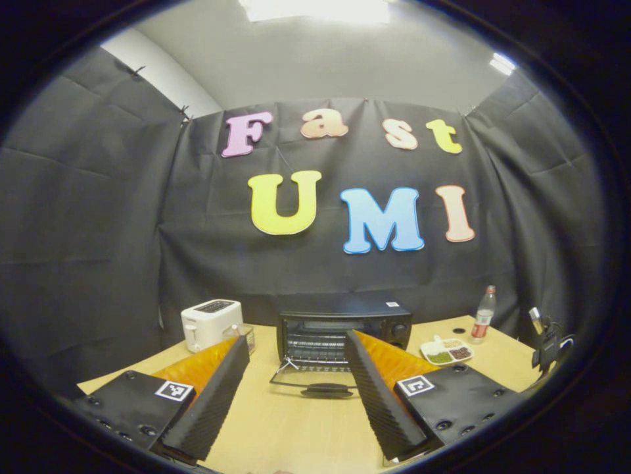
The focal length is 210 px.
Prompt: Find which of point <402, 360> and point <124, 299> lies farther from the camera.
Response: point <124, 299>

Prompt: Please report the distance between the lens and point <342, 122>. Use mm.
Response: 1069 millimeters

Prompt: What's the camera's distance to point <339, 259> in mm?
Response: 895 millimeters

Prompt: How long would a straight line from point <117, 295> to point <124, 299> be in mm?
Response: 43 millimeters

Prompt: How far would I have to move to get from point <402, 360> to point <339, 259> in a straight line in mm?
Response: 805 millimeters

